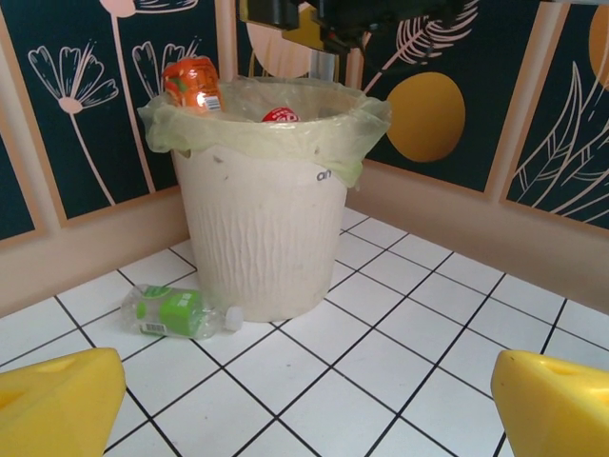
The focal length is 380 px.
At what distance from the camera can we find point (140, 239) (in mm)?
682

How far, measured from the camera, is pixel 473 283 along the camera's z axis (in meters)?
0.662

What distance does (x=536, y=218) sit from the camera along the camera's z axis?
68.8 cm

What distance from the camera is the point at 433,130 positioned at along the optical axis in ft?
2.501

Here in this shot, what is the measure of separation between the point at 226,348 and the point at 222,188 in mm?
222

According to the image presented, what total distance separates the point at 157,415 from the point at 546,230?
2.284 ft

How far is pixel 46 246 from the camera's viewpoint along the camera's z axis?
564 mm

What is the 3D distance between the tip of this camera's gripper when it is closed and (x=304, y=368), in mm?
419

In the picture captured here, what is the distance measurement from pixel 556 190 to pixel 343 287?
410 millimetres

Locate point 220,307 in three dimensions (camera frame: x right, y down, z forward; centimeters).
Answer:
(-12.4, 11.4, 56.4)

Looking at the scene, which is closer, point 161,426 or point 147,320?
point 161,426

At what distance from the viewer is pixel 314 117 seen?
61.1 cm

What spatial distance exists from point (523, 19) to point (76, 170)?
739mm

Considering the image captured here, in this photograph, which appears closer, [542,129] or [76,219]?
[76,219]

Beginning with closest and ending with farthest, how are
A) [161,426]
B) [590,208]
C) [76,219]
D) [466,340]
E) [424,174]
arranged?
[161,426], [466,340], [76,219], [590,208], [424,174]

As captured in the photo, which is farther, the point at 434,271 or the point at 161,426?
the point at 434,271

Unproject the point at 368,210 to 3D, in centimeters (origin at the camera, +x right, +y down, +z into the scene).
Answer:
(16.2, -4.9, 92.6)

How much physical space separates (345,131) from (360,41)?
0.322ft

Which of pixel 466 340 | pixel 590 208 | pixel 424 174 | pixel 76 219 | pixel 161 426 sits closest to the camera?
pixel 161 426

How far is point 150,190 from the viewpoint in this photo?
66.4cm

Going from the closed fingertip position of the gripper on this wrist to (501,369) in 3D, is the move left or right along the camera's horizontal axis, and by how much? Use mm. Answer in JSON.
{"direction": "right", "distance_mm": 47}

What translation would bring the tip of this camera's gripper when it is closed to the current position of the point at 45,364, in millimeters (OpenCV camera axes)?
(-57, -6, -14)

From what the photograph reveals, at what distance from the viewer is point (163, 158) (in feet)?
2.170

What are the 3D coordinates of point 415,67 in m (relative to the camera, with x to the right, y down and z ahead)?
(0.223, -0.323, 0.740)

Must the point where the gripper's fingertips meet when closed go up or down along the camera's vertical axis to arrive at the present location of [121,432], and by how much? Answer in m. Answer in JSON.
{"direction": "down", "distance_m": 0.184}

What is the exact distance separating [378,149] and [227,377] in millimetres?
599

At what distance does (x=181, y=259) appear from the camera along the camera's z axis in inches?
27.02
